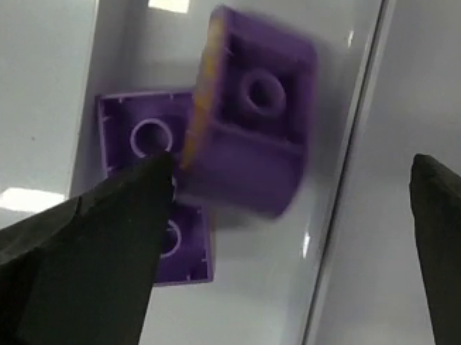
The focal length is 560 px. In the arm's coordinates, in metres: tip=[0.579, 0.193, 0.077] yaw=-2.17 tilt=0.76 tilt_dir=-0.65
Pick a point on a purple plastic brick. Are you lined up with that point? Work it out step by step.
Purple plastic brick: pixel (246, 151)
Spot straight below the gripper: (288, 150)
Gap right in the picture ≈ -0.013 m
Gap up in the picture ≈ 0.001 m
Picture right, in the arm's axes = (cos(yaw), sin(yaw)) = (cos(-2.17), sin(-2.17)) = (-0.564, -0.826)
Picture up, in the arm's axes = (-sin(yaw), cos(yaw)) = (0.826, -0.564)
Move = gap right * picture right + gap up * picture up = -0.013 * (-0.564, -0.826) + 0.001 * (0.826, -0.564) = (0.008, 0.010) m
Goal = tip + move = (0.579, 0.193) + (0.008, 0.010) = (0.587, 0.203) m
Length of the move = sqrt(0.008^2 + 0.010^2) = 0.013 m
Lined up (within 0.02 m)? 0.013 < 0.02, so yes
